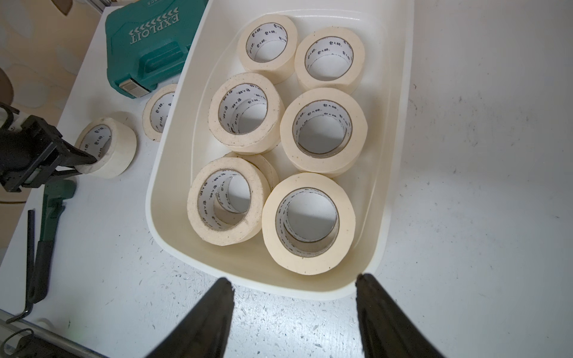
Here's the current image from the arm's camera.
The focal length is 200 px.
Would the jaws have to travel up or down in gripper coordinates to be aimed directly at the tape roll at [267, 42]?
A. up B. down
A. up
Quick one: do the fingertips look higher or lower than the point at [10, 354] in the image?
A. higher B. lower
A. higher
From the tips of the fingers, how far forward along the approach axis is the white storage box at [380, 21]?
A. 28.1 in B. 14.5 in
B. 14.5 in
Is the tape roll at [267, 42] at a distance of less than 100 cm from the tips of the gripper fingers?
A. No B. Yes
B. Yes
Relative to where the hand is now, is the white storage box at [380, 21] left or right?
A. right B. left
A. right
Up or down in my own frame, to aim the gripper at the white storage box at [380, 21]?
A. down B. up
B. up
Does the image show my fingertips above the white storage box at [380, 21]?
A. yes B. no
B. no
